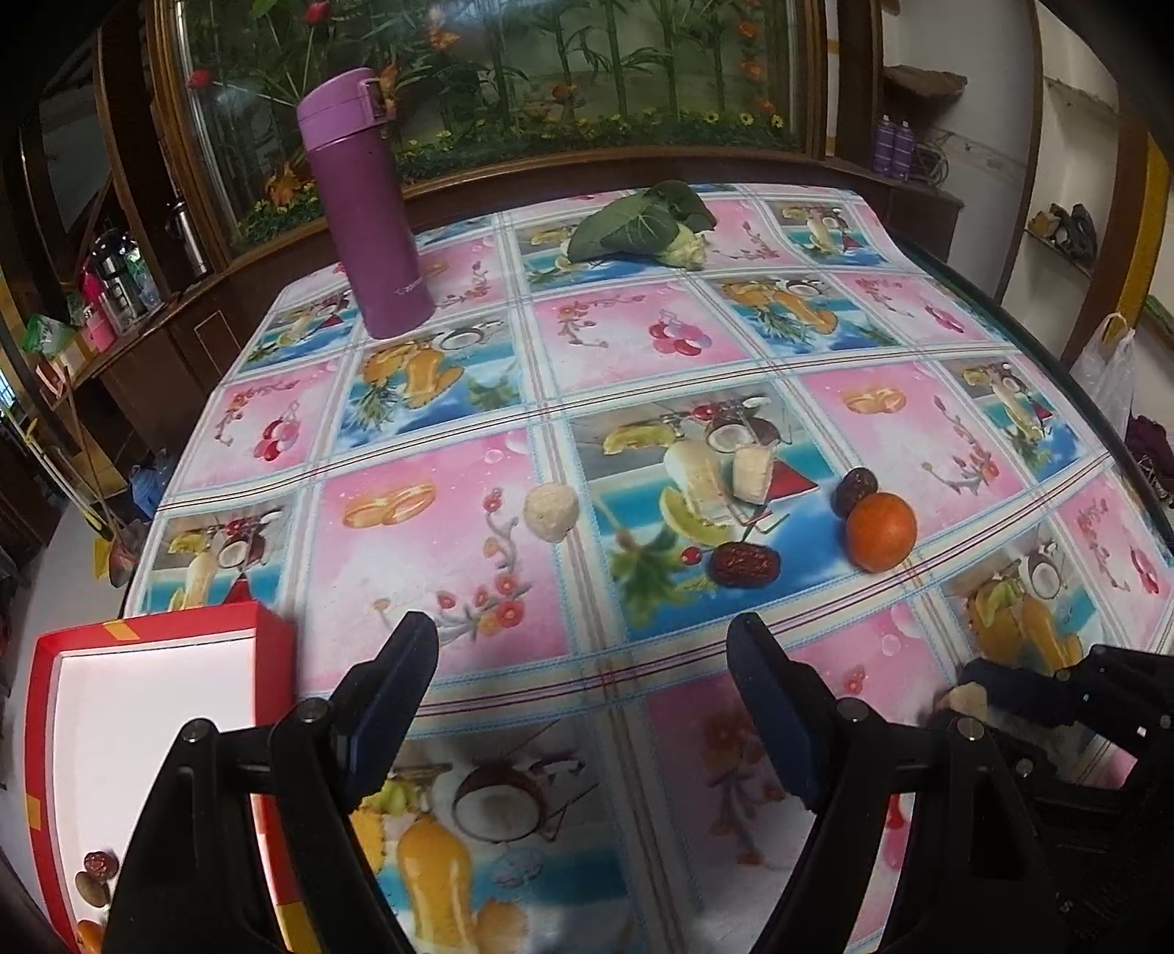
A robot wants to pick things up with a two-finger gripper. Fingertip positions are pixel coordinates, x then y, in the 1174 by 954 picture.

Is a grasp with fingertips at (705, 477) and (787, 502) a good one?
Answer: Yes

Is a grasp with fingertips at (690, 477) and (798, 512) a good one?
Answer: Yes

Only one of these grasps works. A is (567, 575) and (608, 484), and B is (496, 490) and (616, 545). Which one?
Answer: B

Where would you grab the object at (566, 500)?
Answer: [[504, 528], [602, 503]]

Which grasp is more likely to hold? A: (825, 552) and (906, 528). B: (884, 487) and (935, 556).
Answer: A

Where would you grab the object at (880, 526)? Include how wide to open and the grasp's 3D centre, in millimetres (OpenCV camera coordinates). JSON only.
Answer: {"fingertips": [[798, 507], [938, 588]], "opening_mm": 77, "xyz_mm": [124, 22, 166]}

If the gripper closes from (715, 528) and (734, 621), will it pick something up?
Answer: Yes

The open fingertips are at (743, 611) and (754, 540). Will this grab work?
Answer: Yes

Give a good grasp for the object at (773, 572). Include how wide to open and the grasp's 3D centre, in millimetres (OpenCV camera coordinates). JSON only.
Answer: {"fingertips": [[737, 532], [745, 613]], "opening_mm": 37, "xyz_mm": [63, 30, 172]}

